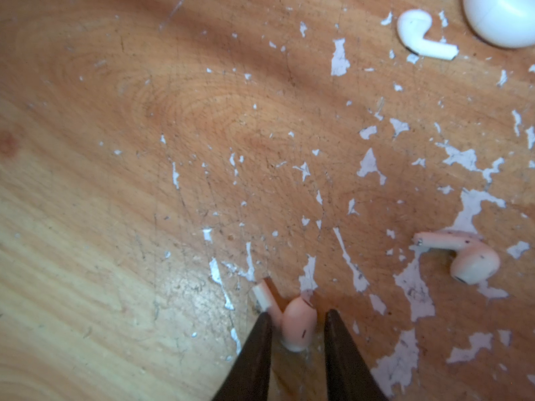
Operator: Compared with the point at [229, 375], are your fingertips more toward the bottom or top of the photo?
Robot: The fingertips are nearer the top of the photo than the point at [229, 375].
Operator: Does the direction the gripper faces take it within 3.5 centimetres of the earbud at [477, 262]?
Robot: No
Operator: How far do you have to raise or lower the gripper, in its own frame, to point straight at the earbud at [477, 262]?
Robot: Shift 0.024 metres up.
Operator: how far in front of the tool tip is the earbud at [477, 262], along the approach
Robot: Estimated 0.006 metres.
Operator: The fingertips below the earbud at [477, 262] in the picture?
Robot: Yes.
